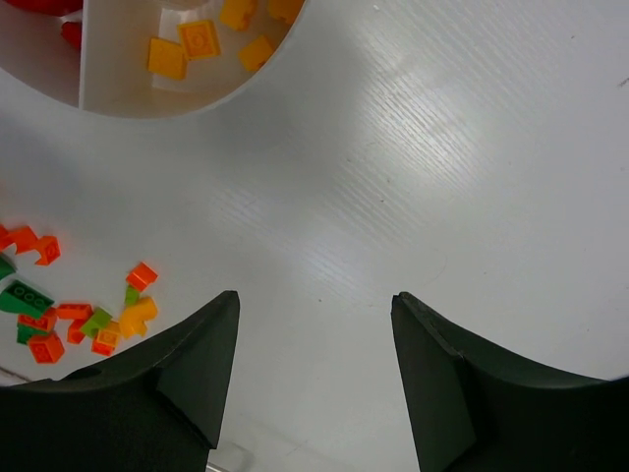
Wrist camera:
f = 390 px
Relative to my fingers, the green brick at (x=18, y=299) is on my left.
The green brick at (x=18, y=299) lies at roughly 11.3 inches from the camera.
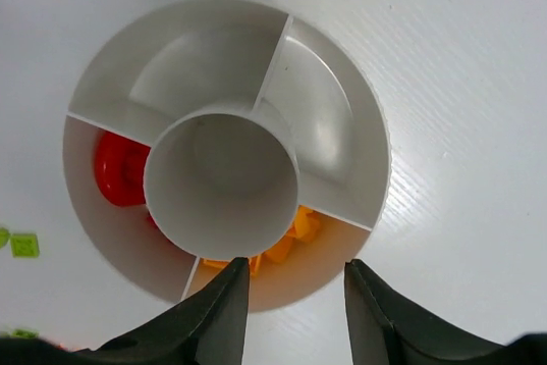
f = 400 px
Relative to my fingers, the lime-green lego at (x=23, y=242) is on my left.
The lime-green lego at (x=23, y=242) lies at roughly 10.9 inches from the camera.
